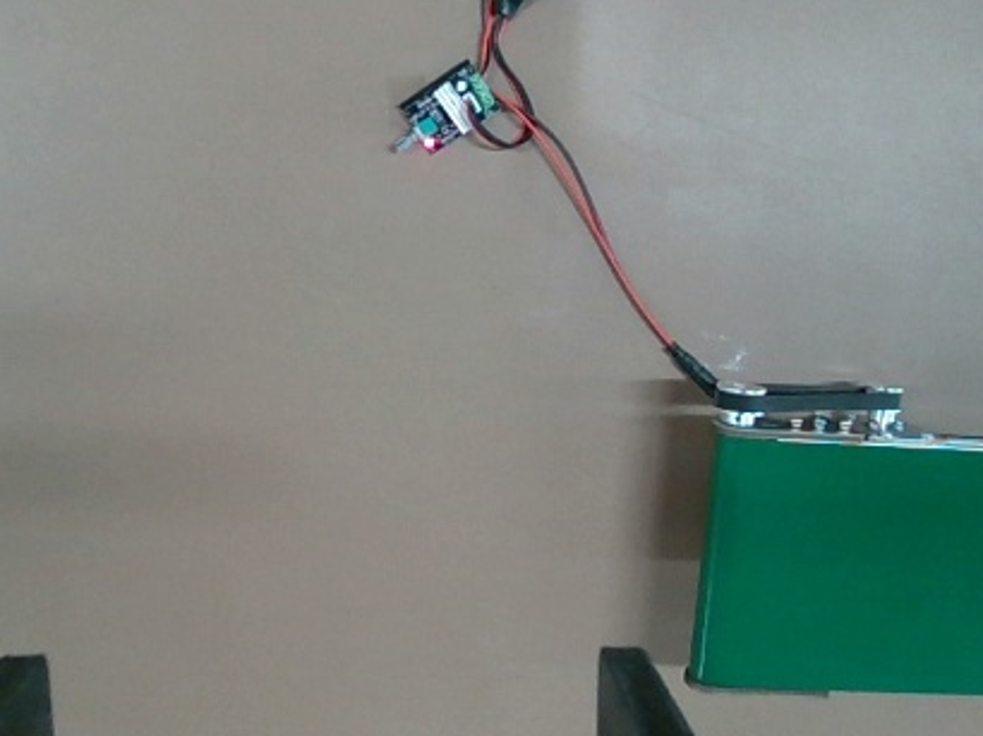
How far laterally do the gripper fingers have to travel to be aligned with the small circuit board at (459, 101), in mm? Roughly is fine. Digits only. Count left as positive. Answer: -51
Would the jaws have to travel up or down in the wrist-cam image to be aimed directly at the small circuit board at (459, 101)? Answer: up
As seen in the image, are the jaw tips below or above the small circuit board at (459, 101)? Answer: below
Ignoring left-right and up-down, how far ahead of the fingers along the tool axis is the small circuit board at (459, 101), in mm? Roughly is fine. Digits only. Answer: 395
